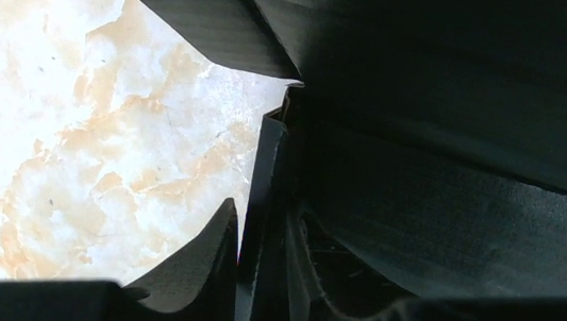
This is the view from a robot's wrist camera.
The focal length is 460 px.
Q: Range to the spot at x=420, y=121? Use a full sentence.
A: The z-distance from the camera to the spot at x=420, y=121 is 129 millimetres.
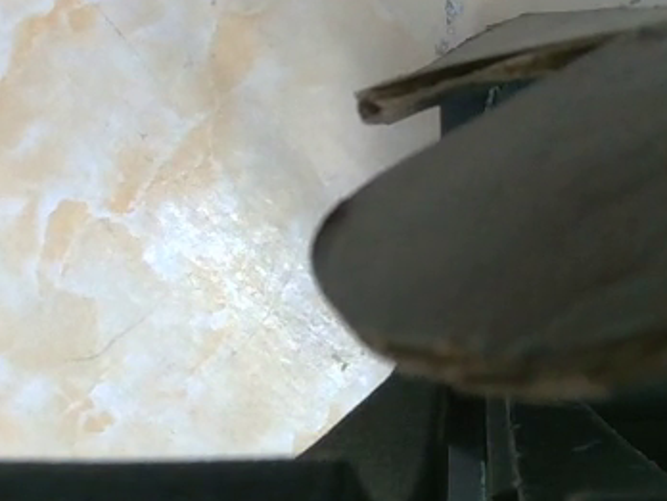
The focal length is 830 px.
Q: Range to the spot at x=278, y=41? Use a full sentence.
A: The z-distance from the camera to the spot at x=278, y=41 is 155 millimetres.
